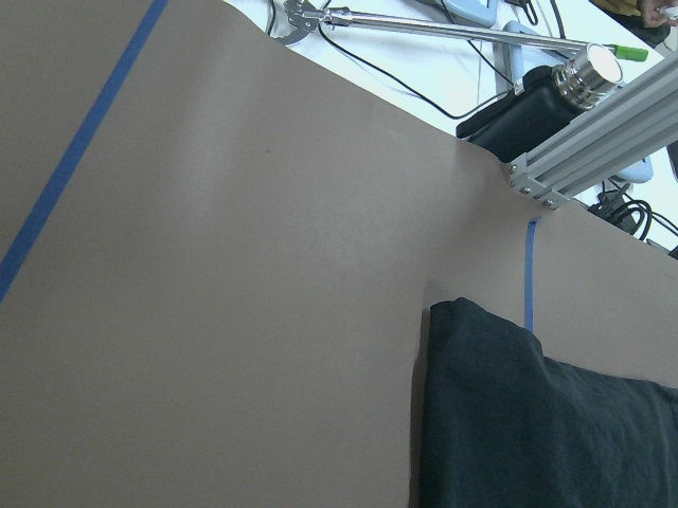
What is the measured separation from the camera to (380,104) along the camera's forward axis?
0.474 meters

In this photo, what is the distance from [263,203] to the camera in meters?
0.375

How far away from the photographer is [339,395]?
347mm

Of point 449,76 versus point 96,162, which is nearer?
point 96,162

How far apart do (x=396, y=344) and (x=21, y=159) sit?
0.287 m

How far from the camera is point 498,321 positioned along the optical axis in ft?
1.398

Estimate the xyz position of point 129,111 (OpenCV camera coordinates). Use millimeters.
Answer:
(-150, -104, 352)

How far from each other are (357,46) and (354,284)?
0.399 meters

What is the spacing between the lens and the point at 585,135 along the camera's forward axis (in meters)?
0.438

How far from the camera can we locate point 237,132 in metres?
0.388

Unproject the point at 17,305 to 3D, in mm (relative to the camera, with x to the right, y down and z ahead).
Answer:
(-182, 27, 278)

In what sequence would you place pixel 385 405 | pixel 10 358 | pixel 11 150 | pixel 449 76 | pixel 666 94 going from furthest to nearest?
pixel 449 76 > pixel 666 94 > pixel 385 405 > pixel 11 150 > pixel 10 358

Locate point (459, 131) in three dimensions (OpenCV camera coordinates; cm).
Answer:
(13.7, -14.4, 56.5)

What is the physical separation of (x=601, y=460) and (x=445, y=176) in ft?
0.954

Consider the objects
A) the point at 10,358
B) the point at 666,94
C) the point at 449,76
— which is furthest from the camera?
the point at 449,76

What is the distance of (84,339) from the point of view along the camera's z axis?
0.943ft

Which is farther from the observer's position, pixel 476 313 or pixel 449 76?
pixel 449 76

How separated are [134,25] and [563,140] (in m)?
0.386

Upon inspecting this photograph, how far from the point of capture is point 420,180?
46.1cm

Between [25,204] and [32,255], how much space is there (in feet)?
0.110

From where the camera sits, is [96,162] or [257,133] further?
[257,133]

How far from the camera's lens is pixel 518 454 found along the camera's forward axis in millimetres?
390

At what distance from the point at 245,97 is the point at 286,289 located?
0.165 metres
